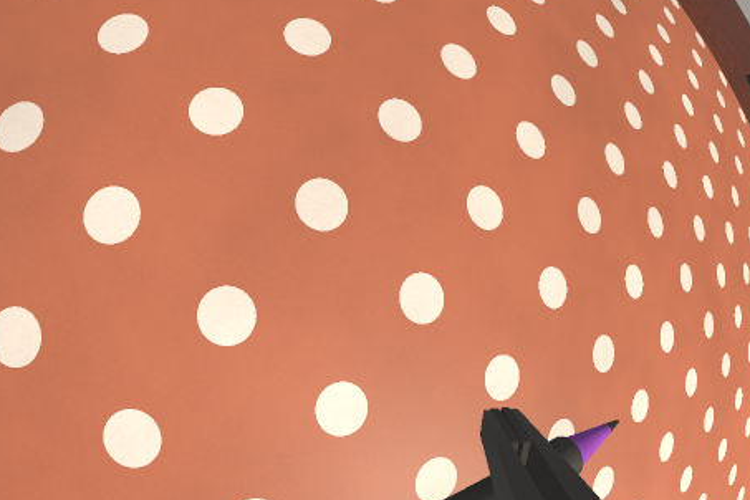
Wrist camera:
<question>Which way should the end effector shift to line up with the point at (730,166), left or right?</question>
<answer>Right, as far as I can tell.</answer>
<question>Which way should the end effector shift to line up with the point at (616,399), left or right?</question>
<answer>Right, as far as I can tell.</answer>
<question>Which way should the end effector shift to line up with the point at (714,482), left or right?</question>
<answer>Right, as far as I can tell.</answer>
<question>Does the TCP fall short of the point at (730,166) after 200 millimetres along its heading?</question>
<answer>no</answer>
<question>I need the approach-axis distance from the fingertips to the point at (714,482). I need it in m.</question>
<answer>That'd be 0.045 metres.</answer>
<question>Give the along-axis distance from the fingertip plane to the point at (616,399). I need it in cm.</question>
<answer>Something like 2.9 centimetres.</answer>
